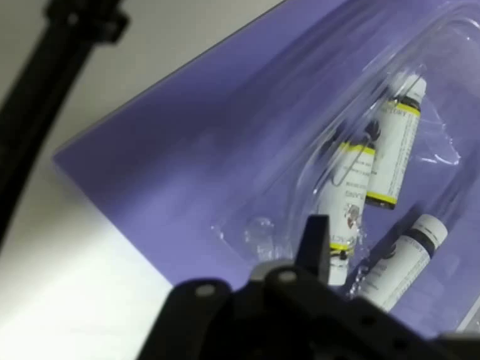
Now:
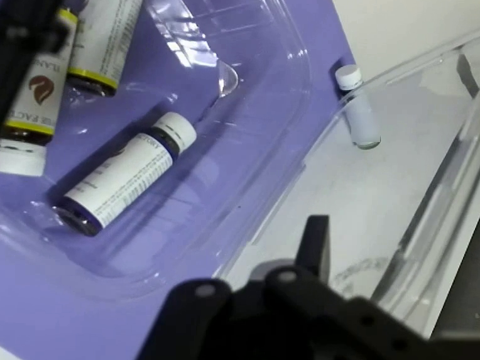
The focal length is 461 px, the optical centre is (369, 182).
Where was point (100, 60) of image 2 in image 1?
[389, 184]
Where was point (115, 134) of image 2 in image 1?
[383, 235]
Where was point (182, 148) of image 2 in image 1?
[436, 247]
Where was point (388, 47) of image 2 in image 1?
out of view
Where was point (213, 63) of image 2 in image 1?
[456, 161]
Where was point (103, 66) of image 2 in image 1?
[391, 188]
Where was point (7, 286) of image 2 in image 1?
out of view
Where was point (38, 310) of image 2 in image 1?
out of view
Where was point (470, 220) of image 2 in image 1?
out of view
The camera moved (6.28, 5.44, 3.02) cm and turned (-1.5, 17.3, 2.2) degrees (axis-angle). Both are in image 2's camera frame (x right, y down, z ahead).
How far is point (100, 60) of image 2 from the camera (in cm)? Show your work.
Same point in image 1: (389, 184)
Lens distortion: small
Without the rotation = (389, 184) rotated by (1.5, -17.3, -2.2) degrees = (247, 174)
Shift in x = 247 − 100 = 147 px
Pixels from centre = 247 − 369 = -122 px
Depth = (focal length × move right − pixels from centre × move ahead) / shift = (461 × 6.28 − (-122) × 3.02) / 147 = (2895.08 − (-368.44)) / 147 = 3263.52 / 147 = 22.2 cm
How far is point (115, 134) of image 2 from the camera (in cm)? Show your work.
Same point in image 1: (383, 235)
Lens distortion: small
Without the rotation = (383, 235) rotated by (1.5, -17.3, -2.2) degrees = (243, 227)
Shift in x = 243 − 115 = 128 px
Pixels from centre = 243 − 369 = -126 px
Depth = (focal length × move right − pixels from centre × move ahead) / shift = (461 × 6.28 − (-126) × 3.02) / 128 = (2895.08 − (-380.52)) / 128 = 3275.6 / 128 = 25.6 cm
